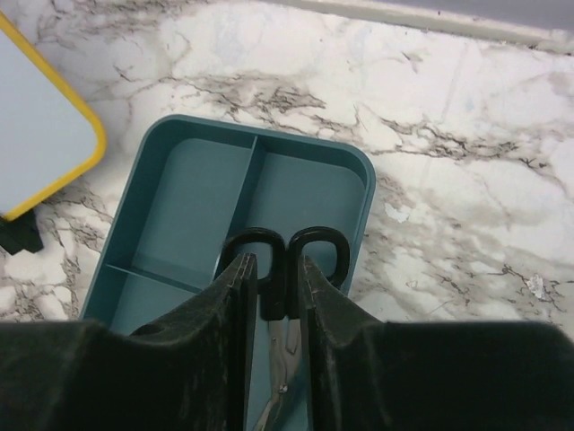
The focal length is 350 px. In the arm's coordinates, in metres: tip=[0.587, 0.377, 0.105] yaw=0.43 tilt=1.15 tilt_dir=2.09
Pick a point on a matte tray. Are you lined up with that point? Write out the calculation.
Matte tray: at (208, 180)
Spot straight below the gripper: (306, 281)
Offset right in the image: about -0.067 m
Offset up in the image: about 0.072 m
Image right, in the arm's axes = (cos(yaw), sin(yaw)) = (cos(0.43), sin(0.43)) = (0.909, 0.417)
Image up, in the arm's axes = (-sin(yaw), cos(yaw)) = (-0.417, 0.909)
Move = offset right * image right + offset up * image up = -0.067 * (0.909, 0.417) + 0.072 * (-0.417, 0.909) = (-0.091, 0.038) m
Goal = tip + move = (0.587, 0.377) + (-0.091, 0.038) = (0.496, 0.415) m
Distance to move = sqrt((-0.091)^2 + 0.038^2) = 0.099 m
Lined up (within 0.02 m)? 0.099 >= 0.02, so no
